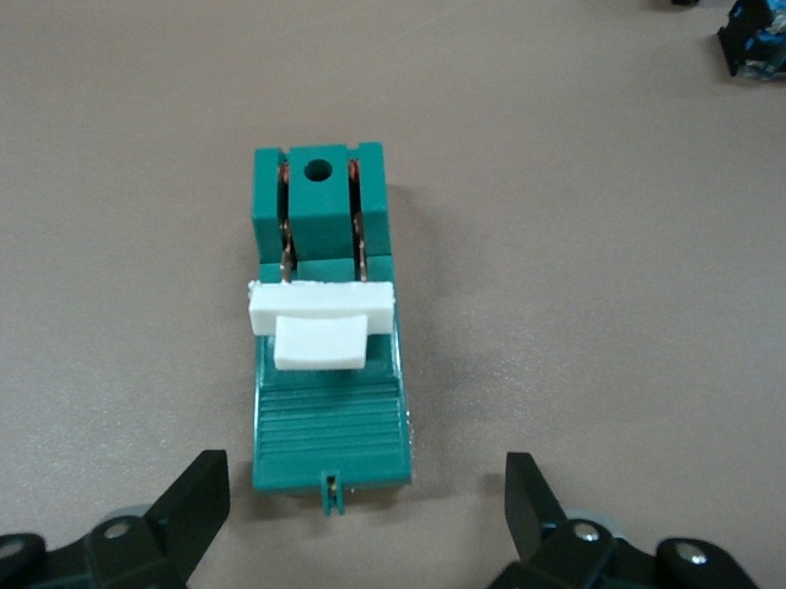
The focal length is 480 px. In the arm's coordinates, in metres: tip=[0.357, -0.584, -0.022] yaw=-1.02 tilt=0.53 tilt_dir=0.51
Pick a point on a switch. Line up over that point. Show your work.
Switch: pixel (329, 419)
Spot straight below the gripper: (366, 479)
Offset right in the image ≈ -0.008 m
Offset up in the image ≈ 0.013 m
Image right, in the arm's axes = (cos(yaw), sin(yaw)) = (cos(-1.02), sin(-1.02)) = (0.523, -0.852)
Image up, in the arm's axes = (-sin(yaw), cos(yaw)) = (0.852, 0.523)
Move = offset right · image right + offset up · image up = -0.008 · (0.523, -0.852) + 0.013 · (0.852, 0.523) = (0.007, 0.014) m
New position = tip + move = (0.357, -0.584) + (0.007, 0.014) = (0.364, -0.570) m
Length of the move = √(0.007² + 0.014²) = 0.016 m
Lined up before moving (within 0.02 m)? 0.016 < 0.02, so yes
